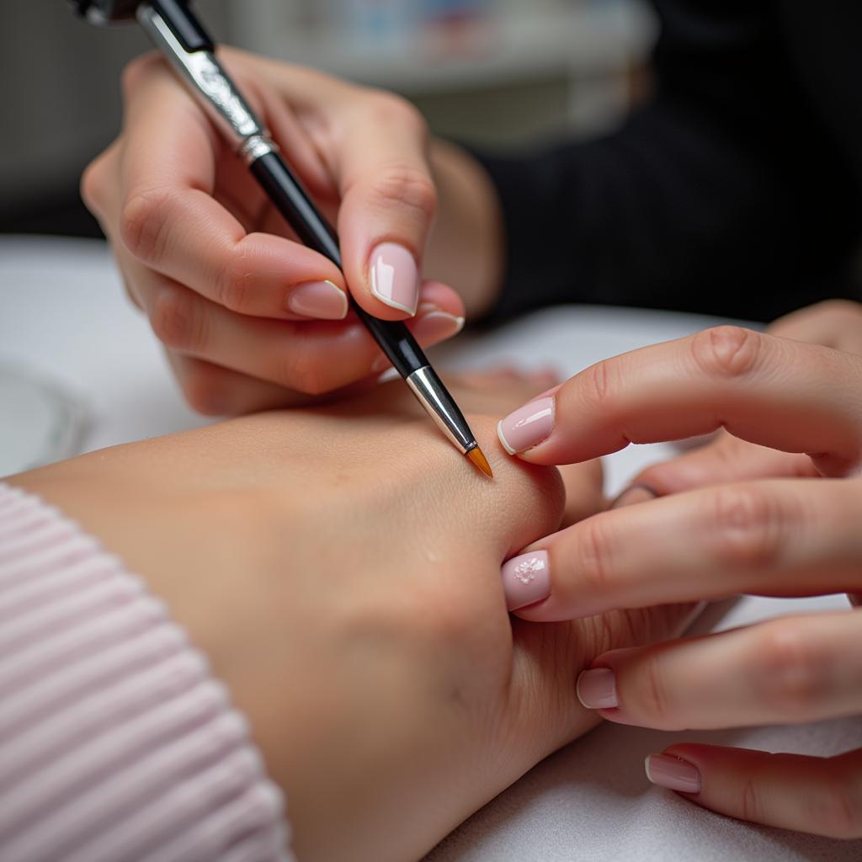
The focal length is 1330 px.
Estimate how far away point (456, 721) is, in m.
0.237
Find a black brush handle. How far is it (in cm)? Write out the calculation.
Location: (329, 249)
Edges: (260, 156), (416, 369)
Span in the image = sqrt((416 - 260)^2 + (369 - 156)^2) = 264 px
True span: about 5.9 cm
Distance = focal length * true span / span in the image = 1330 * 5.9 / 264 = 29.7 cm
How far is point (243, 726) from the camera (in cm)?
21.3
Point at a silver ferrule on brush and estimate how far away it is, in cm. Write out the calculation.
Location: (441, 407)
Edges: (416, 370), (470, 449)
Span in the image = sqrt((470 - 416)^2 + (449 - 370)^2) = 96 px
True span: about 2.0 cm
Distance = focal length * true span / span in the image = 1330 * 2.0 / 96 = 27.7 cm
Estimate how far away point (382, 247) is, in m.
0.286
